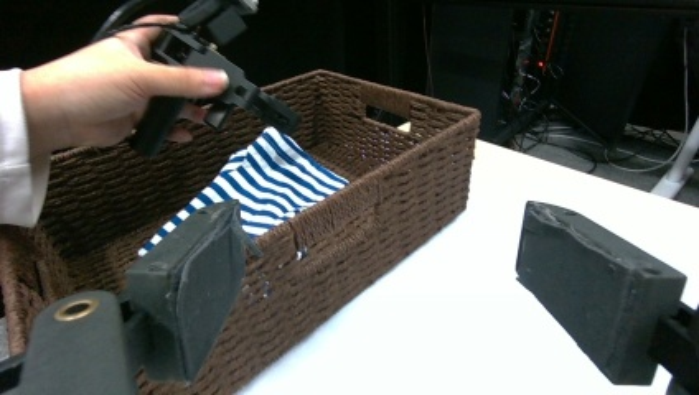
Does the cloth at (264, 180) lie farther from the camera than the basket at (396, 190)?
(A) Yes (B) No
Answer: A
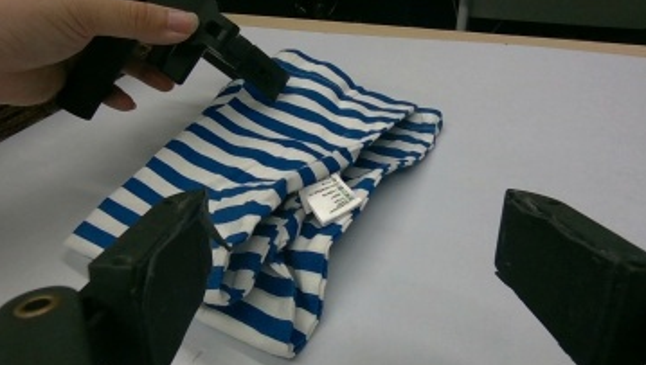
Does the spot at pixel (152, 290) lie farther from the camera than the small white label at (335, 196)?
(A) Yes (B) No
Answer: B
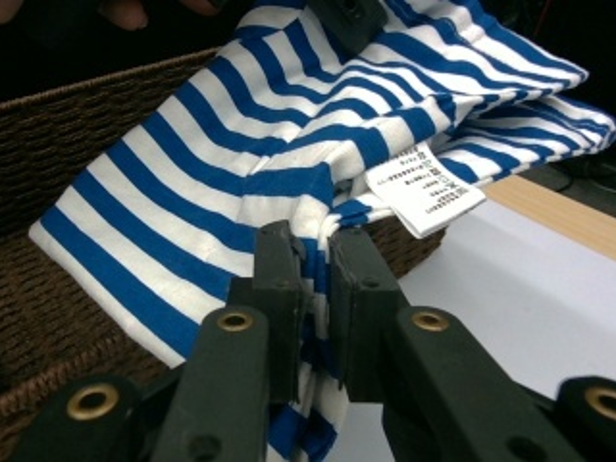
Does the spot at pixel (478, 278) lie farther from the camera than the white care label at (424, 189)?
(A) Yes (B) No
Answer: A
